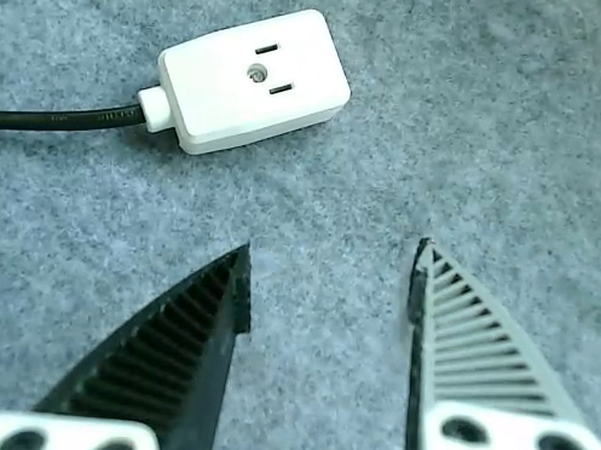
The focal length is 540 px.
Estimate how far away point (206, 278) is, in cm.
11.7
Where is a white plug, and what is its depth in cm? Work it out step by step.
Position in the image: (248, 82)
Edges: (144, 113), (338, 56)
Span in pixels = √((338 - 144)² + (113 - 56)²) = 202 px
Actual span ≈ 5.7 cm
Depth = focal length × actual span / span in pixels = 540 × 5.7 / 202 = 15.2 cm
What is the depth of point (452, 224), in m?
0.176
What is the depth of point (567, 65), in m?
0.198
